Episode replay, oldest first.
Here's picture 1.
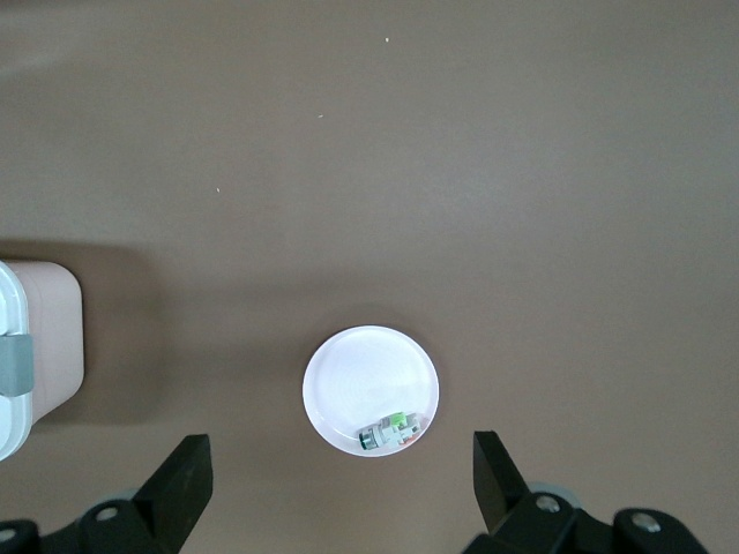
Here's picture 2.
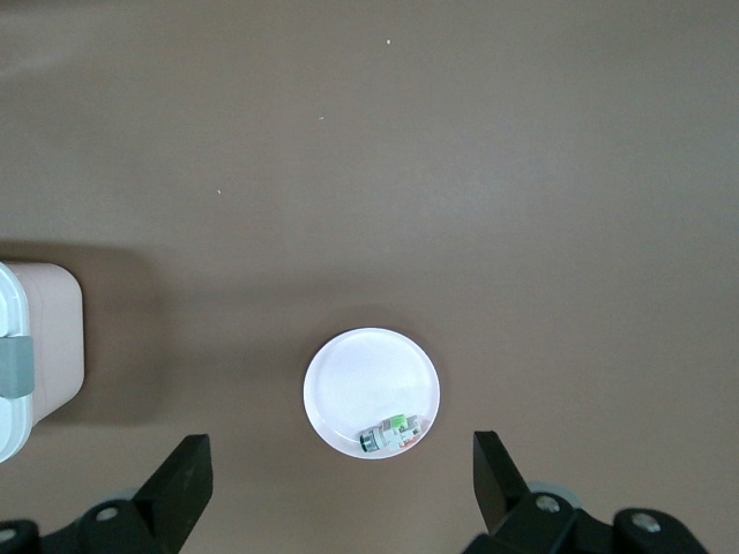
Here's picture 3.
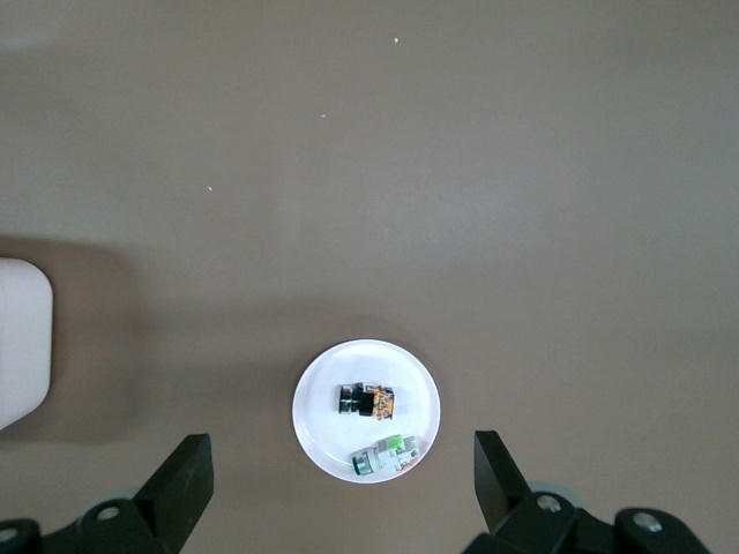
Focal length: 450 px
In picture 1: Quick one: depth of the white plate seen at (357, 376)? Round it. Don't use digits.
Sixty-one centimetres.
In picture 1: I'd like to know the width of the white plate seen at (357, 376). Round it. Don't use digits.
Nineteen centimetres.
